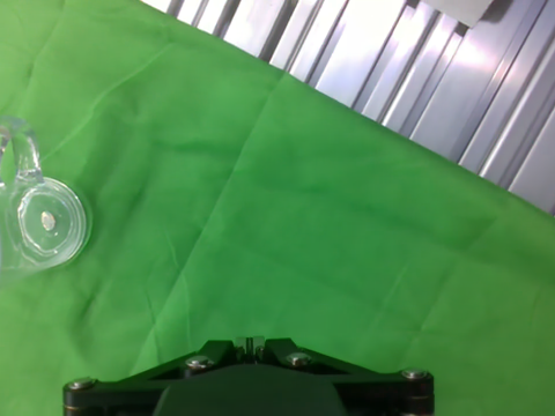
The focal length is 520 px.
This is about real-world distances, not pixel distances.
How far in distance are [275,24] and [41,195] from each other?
8.91 inches

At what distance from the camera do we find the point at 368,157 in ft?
1.28

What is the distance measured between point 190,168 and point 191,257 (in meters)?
0.07

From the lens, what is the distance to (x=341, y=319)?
41.0 centimetres

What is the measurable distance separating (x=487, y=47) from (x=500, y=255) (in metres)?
0.15

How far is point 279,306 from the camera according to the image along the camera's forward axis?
414 millimetres

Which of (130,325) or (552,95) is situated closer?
(552,95)

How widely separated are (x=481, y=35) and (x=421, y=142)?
3.38 inches

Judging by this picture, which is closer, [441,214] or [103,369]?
[441,214]

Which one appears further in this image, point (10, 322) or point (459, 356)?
point (10, 322)

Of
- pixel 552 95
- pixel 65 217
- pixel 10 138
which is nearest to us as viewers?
pixel 10 138

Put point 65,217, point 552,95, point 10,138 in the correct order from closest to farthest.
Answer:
point 10,138, point 552,95, point 65,217

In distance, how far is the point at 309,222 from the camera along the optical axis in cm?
40.4

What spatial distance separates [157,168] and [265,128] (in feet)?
0.30

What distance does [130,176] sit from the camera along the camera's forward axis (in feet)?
1.36

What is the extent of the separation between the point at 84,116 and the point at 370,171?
0.23m

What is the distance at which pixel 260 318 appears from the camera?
0.42 m

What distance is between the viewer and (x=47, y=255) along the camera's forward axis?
1.383 ft

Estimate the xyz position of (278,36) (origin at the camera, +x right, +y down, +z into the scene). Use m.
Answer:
(0.000, -0.130, 0.394)

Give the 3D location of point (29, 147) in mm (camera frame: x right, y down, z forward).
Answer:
(-173, -42, 359)

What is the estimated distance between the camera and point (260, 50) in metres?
0.40

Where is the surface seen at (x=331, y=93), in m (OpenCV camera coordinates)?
(0.040, -0.087, 0.394)

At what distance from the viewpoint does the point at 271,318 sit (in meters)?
0.42
